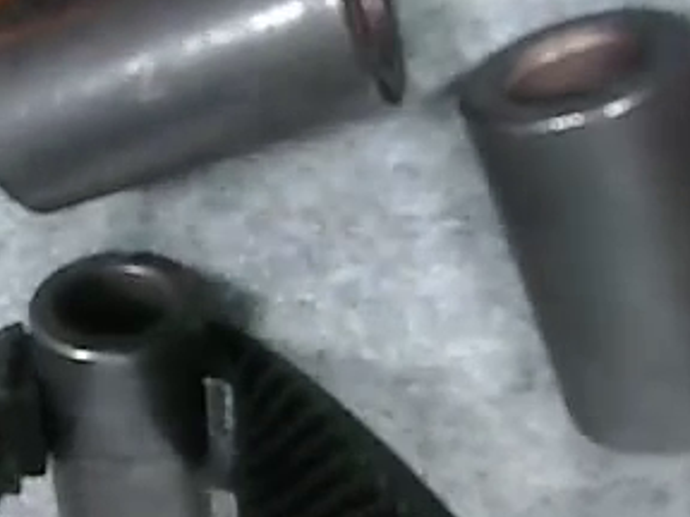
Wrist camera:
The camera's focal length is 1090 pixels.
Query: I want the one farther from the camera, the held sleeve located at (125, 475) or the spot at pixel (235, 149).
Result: held sleeve located at (125, 475)
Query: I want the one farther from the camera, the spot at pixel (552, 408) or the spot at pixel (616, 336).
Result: spot at pixel (552, 408)
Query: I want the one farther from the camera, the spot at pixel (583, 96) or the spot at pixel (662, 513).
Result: spot at pixel (662, 513)
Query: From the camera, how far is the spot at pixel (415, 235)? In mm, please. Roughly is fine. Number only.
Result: 105
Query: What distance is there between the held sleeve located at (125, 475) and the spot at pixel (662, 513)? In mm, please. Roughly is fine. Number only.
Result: 56
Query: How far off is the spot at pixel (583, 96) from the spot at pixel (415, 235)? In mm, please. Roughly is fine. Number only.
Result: 25
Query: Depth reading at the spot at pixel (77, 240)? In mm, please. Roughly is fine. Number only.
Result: 110
